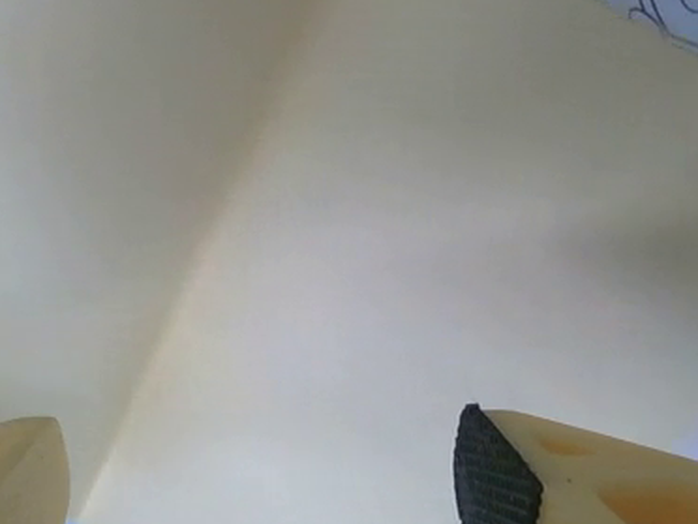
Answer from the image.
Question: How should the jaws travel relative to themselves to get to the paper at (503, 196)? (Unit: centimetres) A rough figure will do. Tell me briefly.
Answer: Should be 4 centimetres right, 1 centimetre up and 4 centimetres forward.

